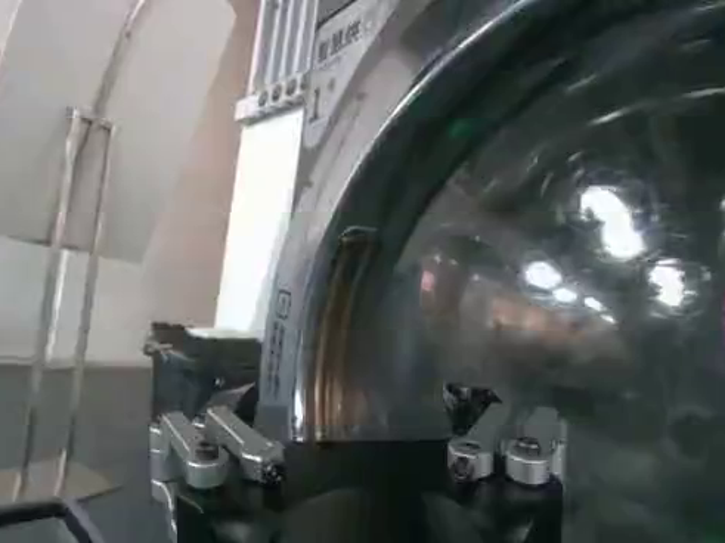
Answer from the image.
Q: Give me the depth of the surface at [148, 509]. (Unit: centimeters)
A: 118.2 centimeters.
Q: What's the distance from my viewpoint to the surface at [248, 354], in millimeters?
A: 1623 millimeters.
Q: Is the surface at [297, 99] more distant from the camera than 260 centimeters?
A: No.
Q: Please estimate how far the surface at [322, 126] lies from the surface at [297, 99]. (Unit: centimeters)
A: 152.9 centimeters.
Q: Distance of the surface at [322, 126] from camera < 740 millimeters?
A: Yes.
